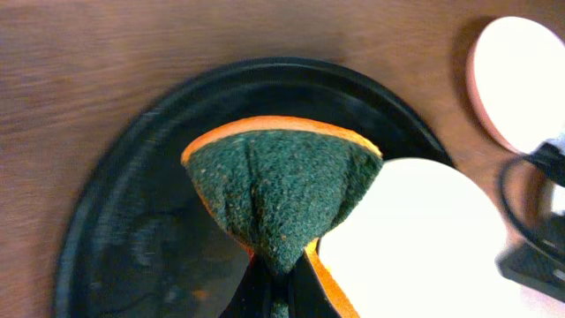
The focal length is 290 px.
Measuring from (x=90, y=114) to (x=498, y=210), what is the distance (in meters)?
0.431

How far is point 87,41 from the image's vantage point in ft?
0.771

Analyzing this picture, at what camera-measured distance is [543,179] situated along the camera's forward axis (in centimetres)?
36.6

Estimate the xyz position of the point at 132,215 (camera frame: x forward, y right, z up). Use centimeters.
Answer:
(21.9, -11.5, -4.3)

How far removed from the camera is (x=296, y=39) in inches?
11.57

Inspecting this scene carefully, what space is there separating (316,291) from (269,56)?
0.254m

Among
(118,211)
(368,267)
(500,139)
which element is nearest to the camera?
(118,211)

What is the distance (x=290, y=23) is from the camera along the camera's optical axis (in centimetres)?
29.5

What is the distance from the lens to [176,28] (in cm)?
25.9

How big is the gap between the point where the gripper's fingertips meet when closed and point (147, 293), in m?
0.169

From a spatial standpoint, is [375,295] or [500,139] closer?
[375,295]

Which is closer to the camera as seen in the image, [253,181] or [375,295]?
[253,181]

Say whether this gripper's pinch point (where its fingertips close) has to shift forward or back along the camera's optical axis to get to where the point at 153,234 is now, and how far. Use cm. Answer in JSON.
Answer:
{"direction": "forward", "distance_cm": 12.6}

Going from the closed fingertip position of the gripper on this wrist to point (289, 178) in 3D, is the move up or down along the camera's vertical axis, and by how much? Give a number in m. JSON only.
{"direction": "up", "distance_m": 0.029}

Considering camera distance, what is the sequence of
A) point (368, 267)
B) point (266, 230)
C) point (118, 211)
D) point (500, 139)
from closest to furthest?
point (266, 230) → point (118, 211) → point (368, 267) → point (500, 139)

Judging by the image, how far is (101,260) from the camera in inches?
8.11

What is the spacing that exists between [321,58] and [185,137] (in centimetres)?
16.0

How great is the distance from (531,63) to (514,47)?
0.037 meters

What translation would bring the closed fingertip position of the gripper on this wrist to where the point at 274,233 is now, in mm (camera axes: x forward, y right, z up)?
(-21, -1, 14)

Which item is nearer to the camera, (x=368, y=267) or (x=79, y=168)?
(x=79, y=168)

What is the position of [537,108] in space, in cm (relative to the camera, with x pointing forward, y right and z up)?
(38.2, 34.2, 6.9)

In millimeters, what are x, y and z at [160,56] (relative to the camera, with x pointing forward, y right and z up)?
(250, -108, 90)

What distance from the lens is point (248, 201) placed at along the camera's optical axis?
0.077m

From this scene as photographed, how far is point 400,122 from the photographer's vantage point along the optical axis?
0.983ft

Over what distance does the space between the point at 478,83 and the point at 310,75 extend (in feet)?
0.720

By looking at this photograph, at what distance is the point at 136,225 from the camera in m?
0.219

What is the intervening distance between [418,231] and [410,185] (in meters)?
0.045
